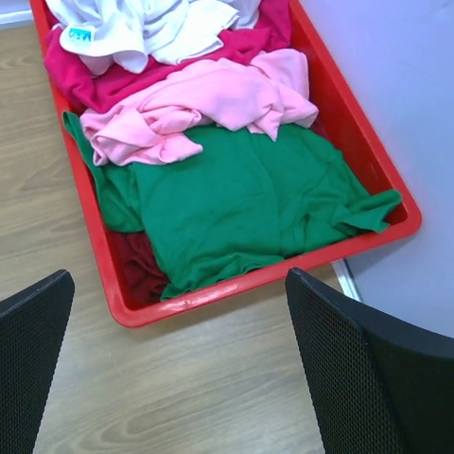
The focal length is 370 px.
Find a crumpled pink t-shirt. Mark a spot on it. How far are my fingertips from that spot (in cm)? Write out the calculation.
Where the fingertips would meet: pixel (176, 278), depth ≈ 14.9 cm
Crumpled pink t-shirt: pixel (199, 104), depth ≈ 33.8 cm
Forward = object depth - fingertip depth = 33.8 - 14.9 = 18.9 cm
Right of the fingertips ≈ 1.3 cm
Down from the fingertips ≈ -13.3 cm
Distance = √(forward² + right² + down²) = √(18.9² + 1.3² + (-13.3)²) = 23.1 cm
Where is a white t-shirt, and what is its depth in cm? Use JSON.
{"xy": [155, 24], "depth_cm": 38.2}
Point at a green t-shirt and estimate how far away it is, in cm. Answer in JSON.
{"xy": [252, 202], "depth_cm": 35.3}
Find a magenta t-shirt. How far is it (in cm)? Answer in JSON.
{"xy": [89, 76], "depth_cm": 36.4}
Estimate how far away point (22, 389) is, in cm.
10.6
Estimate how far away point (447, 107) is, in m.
0.286
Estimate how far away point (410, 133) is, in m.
0.329
